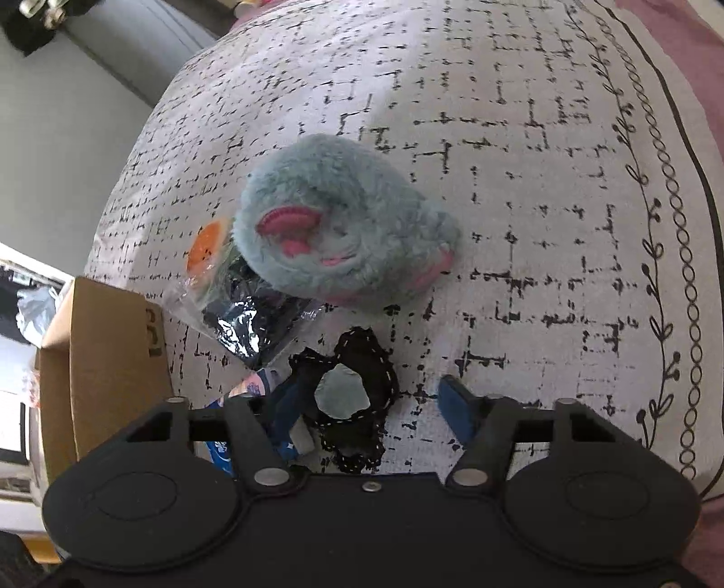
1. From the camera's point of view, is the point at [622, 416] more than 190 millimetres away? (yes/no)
No
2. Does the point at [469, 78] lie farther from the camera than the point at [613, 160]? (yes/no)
Yes
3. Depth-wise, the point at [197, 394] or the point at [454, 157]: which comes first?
The point at [454, 157]
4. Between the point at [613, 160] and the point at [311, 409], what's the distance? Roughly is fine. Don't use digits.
Two hundred twenty millimetres
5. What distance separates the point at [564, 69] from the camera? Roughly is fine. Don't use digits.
One hundred seventy-seven millimetres
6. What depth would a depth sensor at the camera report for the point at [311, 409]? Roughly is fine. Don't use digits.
One hundred fifty-one millimetres
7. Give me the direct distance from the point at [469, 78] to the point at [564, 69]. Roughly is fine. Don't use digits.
Seventy-six millimetres
